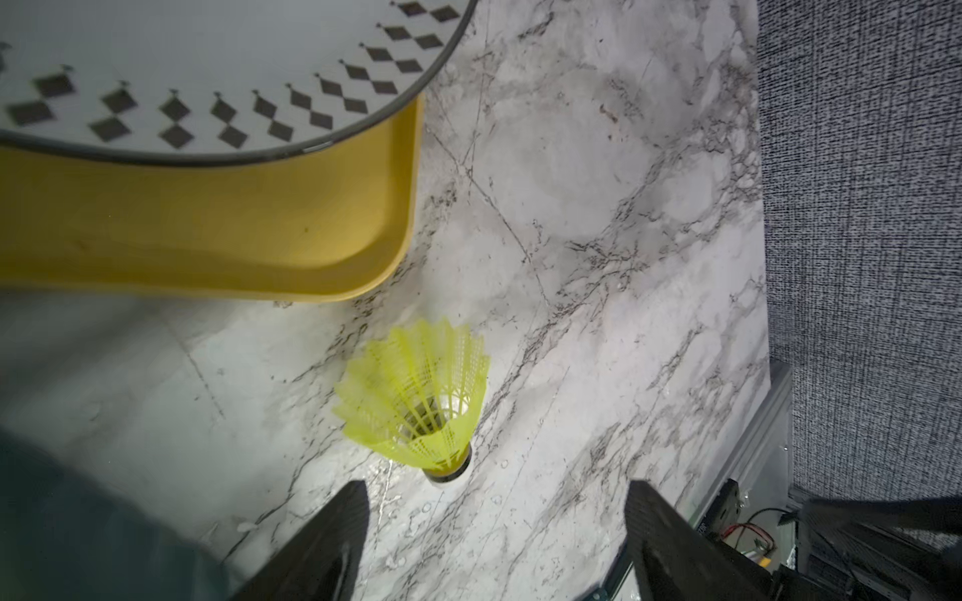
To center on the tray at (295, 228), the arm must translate left.
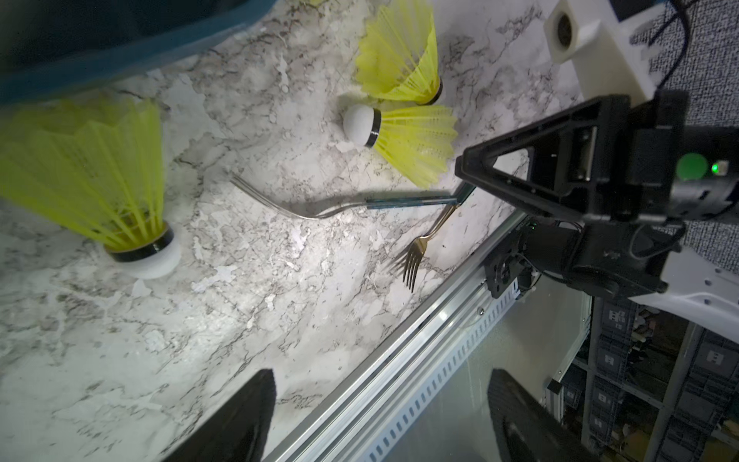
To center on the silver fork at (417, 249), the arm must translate right.
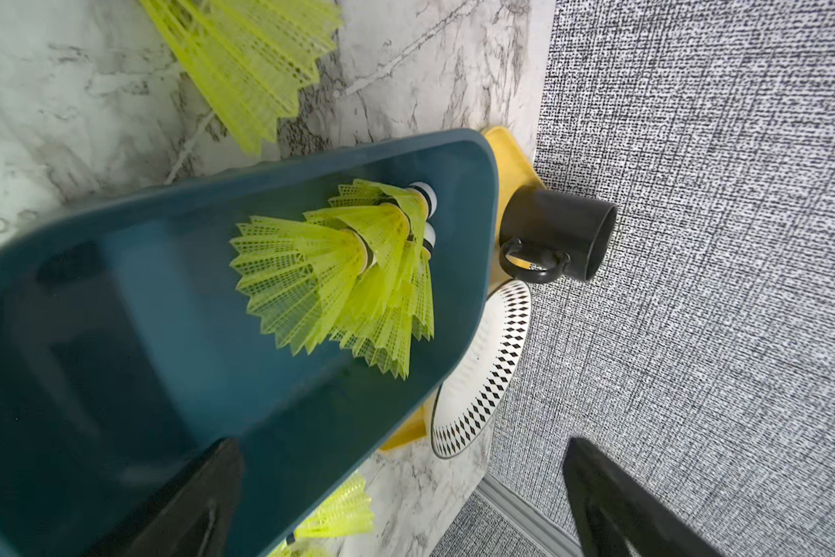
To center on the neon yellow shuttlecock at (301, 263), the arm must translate left.
